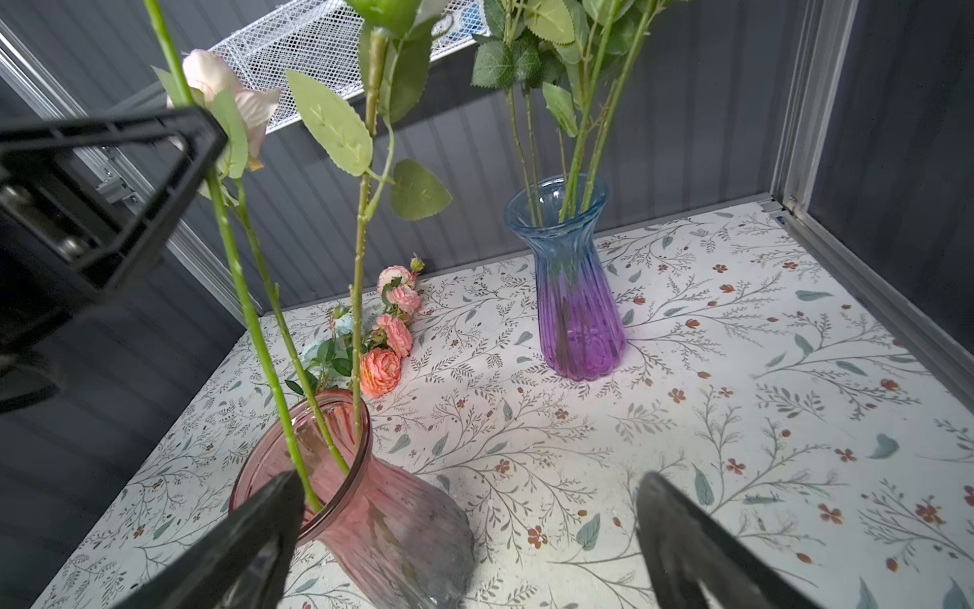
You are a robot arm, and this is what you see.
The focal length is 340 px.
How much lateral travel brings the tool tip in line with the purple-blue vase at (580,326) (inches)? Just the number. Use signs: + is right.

+5.0

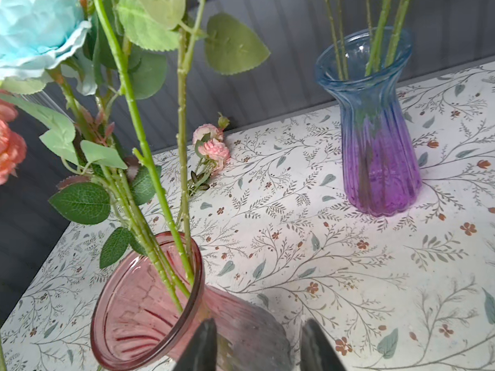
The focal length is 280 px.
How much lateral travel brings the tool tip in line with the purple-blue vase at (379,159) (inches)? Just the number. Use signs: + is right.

+5.9

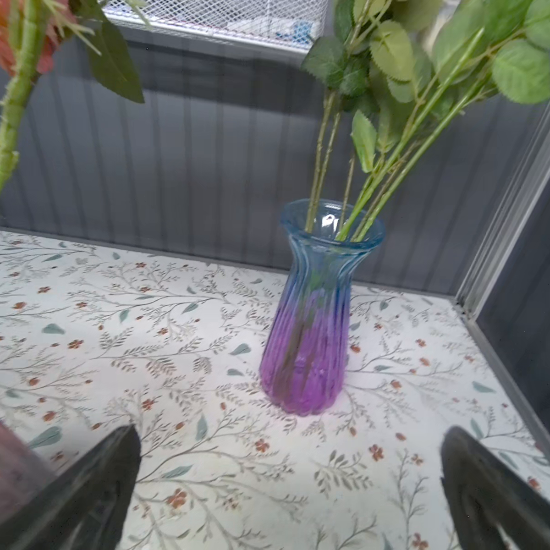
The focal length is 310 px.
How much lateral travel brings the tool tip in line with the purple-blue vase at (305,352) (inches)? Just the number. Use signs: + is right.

+0.7

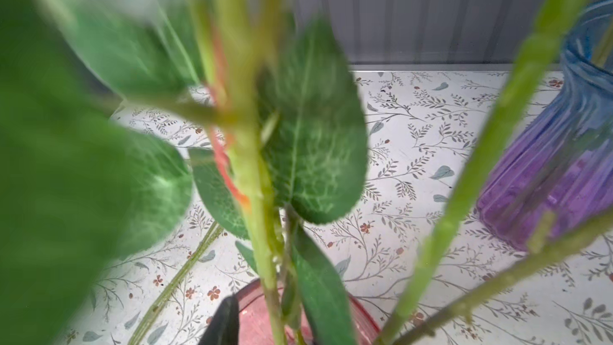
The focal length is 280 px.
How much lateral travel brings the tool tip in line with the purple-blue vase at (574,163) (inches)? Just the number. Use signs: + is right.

+9.7

